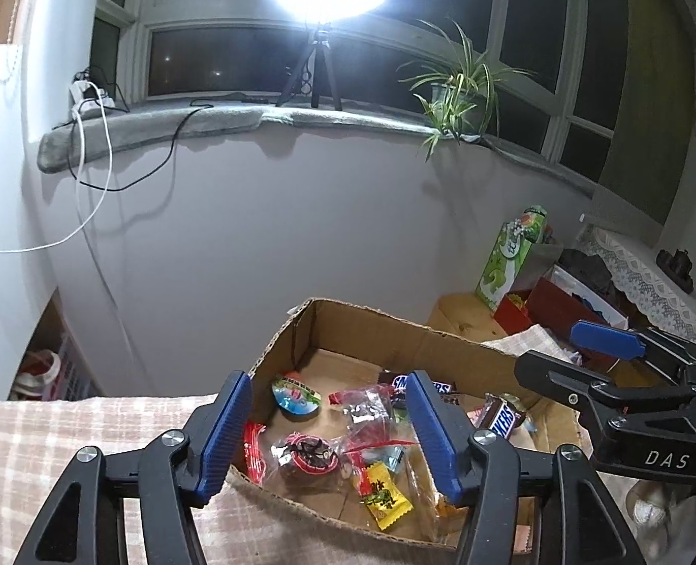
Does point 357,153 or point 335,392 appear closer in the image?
point 335,392

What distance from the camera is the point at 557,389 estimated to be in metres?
0.11

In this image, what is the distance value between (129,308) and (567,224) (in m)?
1.33

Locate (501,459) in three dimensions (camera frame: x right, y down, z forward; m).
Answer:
(0.040, 0.044, 0.064)

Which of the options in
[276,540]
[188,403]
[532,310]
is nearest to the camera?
[276,540]

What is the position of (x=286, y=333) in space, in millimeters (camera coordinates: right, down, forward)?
(-47, 39, 236)

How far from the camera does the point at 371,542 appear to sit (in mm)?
160

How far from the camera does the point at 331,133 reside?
1.685ft

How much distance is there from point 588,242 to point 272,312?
115.1cm

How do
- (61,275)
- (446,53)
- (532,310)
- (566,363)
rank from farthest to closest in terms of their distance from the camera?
1. (446,53)
2. (532,310)
3. (61,275)
4. (566,363)

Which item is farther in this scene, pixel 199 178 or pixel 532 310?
pixel 532 310

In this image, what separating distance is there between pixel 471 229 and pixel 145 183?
741mm

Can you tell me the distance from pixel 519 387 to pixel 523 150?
182.2 cm

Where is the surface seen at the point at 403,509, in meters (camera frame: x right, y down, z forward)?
(0.038, 0.142, 0.157)

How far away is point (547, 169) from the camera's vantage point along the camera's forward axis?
729 millimetres

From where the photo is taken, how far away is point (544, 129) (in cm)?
154.6

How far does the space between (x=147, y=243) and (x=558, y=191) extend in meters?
1.10

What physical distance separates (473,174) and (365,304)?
1.358 feet

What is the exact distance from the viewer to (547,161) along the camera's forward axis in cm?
163.7

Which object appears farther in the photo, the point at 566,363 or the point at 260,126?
the point at 260,126

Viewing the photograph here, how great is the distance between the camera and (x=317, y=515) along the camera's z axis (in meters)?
0.12

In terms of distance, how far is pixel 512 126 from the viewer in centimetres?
147.3

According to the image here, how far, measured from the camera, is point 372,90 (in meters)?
1.17
